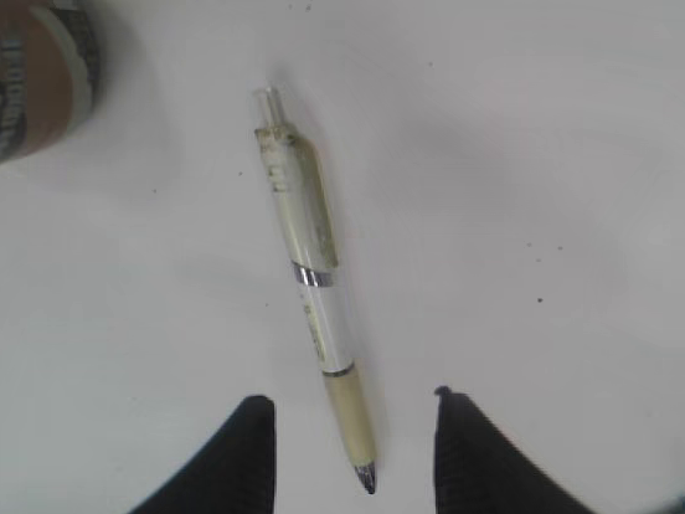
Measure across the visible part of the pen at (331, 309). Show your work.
Physical size ≈ 14.1 cm
Edge pixels: (269, 87), (375, 467)
Size in the image = √((375 - 269)² + (467 - 87)²) = 395 px
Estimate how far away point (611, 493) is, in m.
0.234
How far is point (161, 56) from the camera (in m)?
0.184
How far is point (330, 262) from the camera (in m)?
0.199
